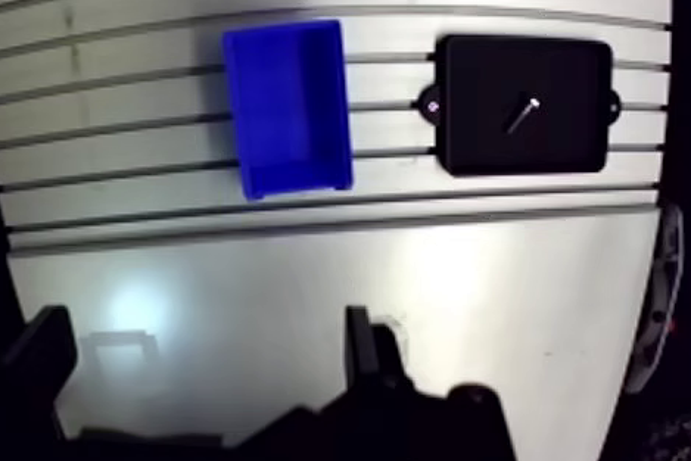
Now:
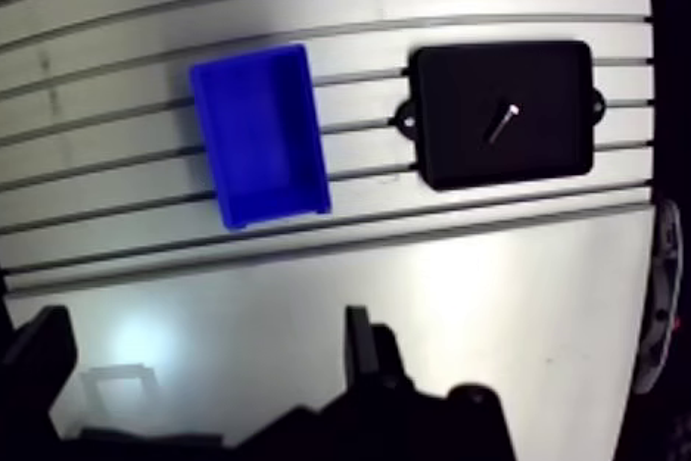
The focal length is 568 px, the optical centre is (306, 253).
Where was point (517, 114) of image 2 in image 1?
[538, 108]
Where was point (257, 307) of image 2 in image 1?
[265, 280]
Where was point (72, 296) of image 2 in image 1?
[78, 258]
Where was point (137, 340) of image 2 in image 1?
[140, 306]
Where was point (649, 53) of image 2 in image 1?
[666, 60]
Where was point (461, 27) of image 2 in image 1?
[490, 18]
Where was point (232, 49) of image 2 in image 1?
[262, 19]
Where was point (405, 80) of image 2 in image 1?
[432, 65]
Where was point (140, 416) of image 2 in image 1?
[138, 384]
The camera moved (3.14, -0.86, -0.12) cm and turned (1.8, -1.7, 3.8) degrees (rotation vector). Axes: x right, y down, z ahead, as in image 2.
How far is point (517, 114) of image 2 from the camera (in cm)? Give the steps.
Match in image 1: (538, 108)
Lens distortion: too large to triangulate
Depth by eye ≈ 55.9 cm
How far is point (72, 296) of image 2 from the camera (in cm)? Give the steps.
Match in image 1: (78, 258)
Lens distortion: too large to triangulate
Depth by eye ≈ 60.8 cm
